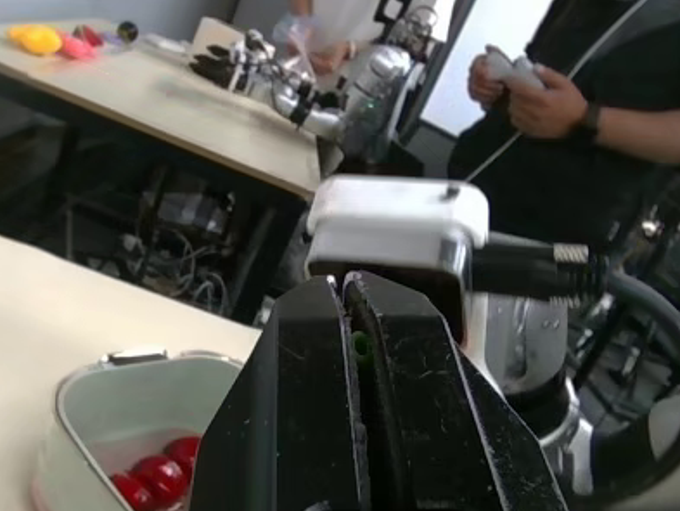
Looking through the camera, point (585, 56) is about 107.4 centimeters away.
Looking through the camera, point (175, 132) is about 121.5 centimeters away.
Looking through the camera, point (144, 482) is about 35.5 centimeters away.
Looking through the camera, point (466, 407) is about 6.7 centimeters away.
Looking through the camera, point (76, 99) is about 115.7 centimeters away.
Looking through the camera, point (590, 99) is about 107.4 centimeters away.
